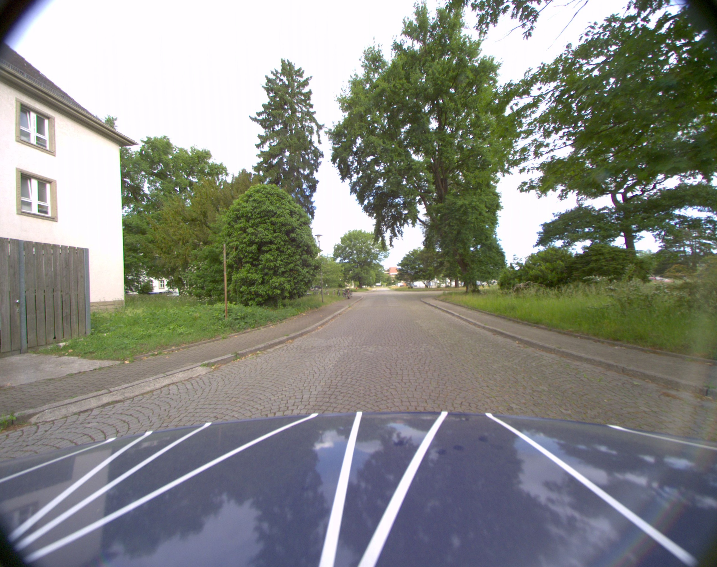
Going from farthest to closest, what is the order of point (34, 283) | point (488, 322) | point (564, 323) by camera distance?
1. point (488, 322)
2. point (564, 323)
3. point (34, 283)

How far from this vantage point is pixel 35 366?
528 centimetres

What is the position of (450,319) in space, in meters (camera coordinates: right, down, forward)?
(4.28, 1.58, 11.89)

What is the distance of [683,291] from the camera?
8.09 meters

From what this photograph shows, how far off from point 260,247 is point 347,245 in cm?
5754

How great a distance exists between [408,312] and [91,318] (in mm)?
12752

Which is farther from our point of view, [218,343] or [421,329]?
[421,329]

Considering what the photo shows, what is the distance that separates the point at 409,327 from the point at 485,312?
5.10 meters

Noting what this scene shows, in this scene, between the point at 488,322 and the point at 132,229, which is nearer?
the point at 488,322

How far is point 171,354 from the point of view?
20.3ft

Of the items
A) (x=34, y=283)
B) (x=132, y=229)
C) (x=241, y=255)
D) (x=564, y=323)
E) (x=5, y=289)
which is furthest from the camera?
(x=132, y=229)

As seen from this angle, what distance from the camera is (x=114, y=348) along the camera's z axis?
237 inches

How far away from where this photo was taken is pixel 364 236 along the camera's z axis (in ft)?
230

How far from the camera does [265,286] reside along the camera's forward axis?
12779mm

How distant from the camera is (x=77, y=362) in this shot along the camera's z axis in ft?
18.1

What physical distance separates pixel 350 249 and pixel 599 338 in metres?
64.3

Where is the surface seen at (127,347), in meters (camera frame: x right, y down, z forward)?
(-5.72, 1.50, 6.19)

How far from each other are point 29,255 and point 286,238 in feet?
28.7

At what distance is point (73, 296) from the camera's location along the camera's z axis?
6.58 meters

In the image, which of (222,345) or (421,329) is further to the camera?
(421,329)

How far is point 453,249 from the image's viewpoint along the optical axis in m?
25.8

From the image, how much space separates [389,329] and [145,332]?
24.2ft

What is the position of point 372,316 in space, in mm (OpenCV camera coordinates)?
(648, 1603, 13410)
